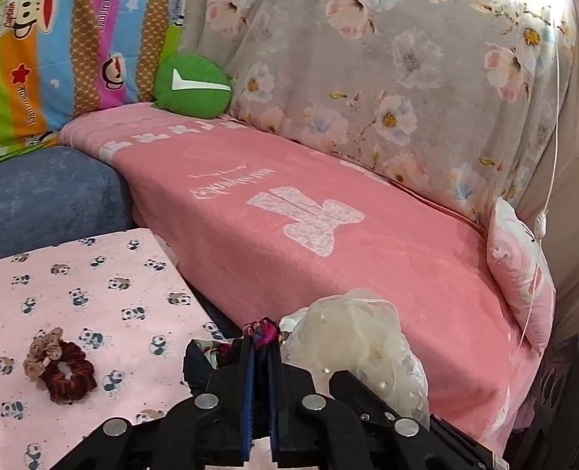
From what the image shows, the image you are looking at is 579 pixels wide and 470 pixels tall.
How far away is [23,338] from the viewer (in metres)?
0.26

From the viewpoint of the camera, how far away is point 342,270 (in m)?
0.54

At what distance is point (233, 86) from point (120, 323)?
118.1cm

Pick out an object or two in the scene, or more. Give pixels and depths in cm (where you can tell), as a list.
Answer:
- green round pillow [194,87]: 112.3 cm
- blue cushion [3,207]
- pink blanket [308,222]: 64.4 cm

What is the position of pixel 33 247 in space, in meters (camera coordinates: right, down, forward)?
(-0.606, 0.010, 0.515)

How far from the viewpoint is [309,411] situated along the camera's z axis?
0.07m

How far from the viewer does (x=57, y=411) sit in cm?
21.2

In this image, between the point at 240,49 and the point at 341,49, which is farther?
the point at 240,49

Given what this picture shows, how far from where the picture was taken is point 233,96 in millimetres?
1230

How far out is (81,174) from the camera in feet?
2.21

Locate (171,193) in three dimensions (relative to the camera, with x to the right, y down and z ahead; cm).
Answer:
(-26.4, -9.9, 63.4)

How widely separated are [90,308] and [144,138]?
0.65 m

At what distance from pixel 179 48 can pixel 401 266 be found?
127.4 centimetres

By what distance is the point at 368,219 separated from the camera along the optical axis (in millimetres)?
747

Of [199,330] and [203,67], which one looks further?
[203,67]

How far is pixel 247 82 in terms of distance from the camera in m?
1.15

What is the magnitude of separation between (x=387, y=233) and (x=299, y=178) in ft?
0.97

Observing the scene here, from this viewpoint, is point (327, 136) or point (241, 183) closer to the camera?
point (241, 183)
